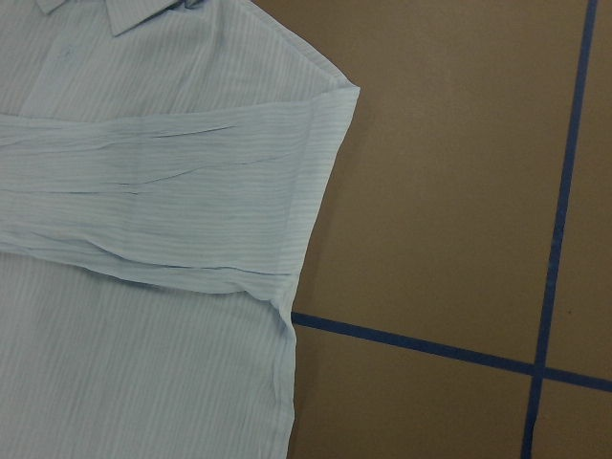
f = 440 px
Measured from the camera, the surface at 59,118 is 38 cm away.
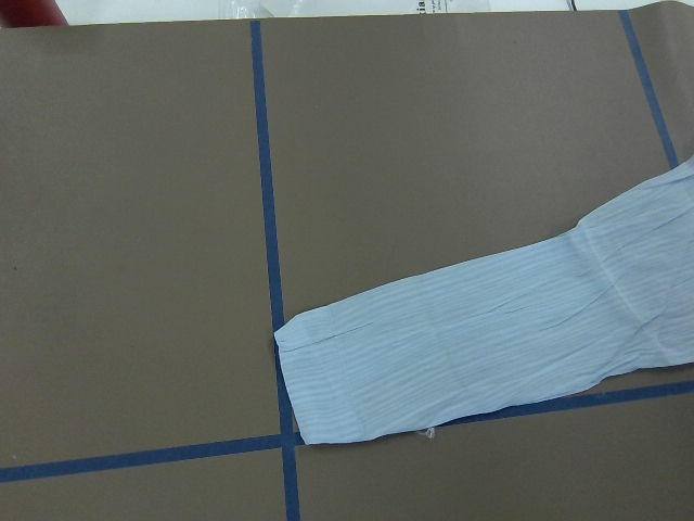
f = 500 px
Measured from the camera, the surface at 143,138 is 45 cm away.
